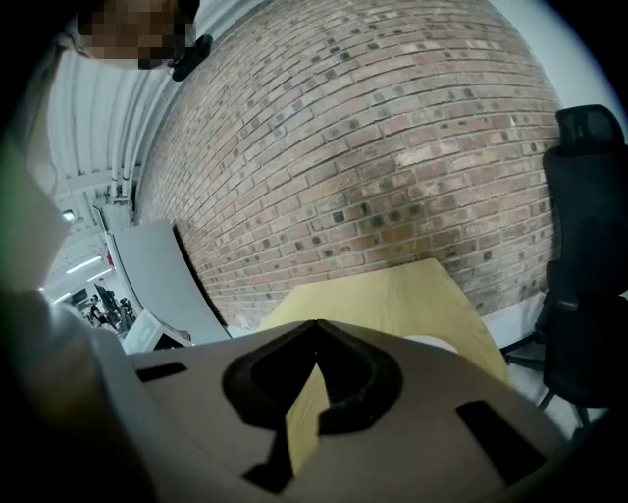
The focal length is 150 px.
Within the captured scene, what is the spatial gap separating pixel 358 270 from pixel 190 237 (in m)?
1.262

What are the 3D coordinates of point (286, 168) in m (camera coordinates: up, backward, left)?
(0.312, -0.551, 0.123)

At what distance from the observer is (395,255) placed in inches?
20.31

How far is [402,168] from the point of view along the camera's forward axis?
41.6cm

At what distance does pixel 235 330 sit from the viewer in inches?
45.76

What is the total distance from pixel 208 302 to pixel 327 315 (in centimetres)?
141.4

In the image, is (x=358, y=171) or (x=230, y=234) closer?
(x=358, y=171)

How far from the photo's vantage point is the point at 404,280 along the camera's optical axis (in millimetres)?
416

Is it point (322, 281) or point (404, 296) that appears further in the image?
point (322, 281)

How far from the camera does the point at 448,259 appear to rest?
17.45 inches

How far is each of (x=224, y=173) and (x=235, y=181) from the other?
10.0 centimetres

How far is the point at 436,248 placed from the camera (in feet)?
1.482

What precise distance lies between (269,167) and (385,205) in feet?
1.607

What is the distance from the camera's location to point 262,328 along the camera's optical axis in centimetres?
45.2

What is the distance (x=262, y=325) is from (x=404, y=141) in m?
0.791

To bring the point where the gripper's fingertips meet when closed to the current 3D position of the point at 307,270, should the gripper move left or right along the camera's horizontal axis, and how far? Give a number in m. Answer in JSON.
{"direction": "left", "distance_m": 0.035}

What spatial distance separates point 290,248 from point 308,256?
0.092 m

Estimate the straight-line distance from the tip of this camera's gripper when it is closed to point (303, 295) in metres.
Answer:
0.512

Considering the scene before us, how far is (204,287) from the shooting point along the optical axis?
114.9 cm

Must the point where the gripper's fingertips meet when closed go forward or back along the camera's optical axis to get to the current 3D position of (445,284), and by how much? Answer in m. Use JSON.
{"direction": "forward", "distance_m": 0.203}

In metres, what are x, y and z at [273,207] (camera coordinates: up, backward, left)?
(0.169, -0.630, 0.192)

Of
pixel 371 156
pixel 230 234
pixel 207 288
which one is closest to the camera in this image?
pixel 371 156

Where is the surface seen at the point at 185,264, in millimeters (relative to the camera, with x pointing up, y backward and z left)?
(-164, -1027, 1128)

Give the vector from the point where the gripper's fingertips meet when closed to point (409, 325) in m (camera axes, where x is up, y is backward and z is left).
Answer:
(-0.116, -0.153, -0.203)

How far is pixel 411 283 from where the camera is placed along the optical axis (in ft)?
1.272

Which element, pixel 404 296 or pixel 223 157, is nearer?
pixel 404 296

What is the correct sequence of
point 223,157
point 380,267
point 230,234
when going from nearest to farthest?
point 380,267, point 223,157, point 230,234
